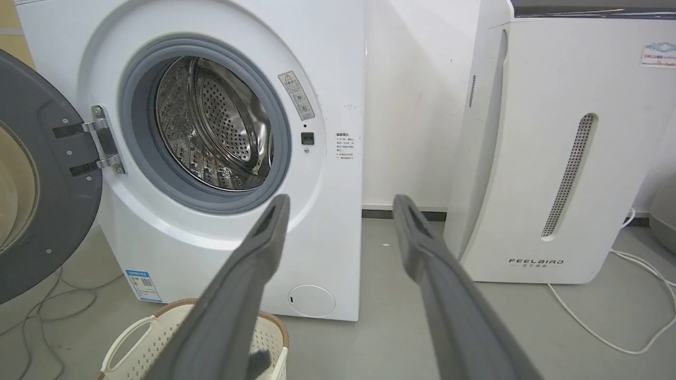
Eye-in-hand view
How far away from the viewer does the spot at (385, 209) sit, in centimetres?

106.9 centimetres

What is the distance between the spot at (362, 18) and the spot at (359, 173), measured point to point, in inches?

9.2 inches

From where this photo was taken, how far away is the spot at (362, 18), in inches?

14.0 inches

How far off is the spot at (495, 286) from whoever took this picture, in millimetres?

758 millimetres

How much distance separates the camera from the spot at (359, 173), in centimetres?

46.3 centimetres

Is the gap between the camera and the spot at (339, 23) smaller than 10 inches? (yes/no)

No

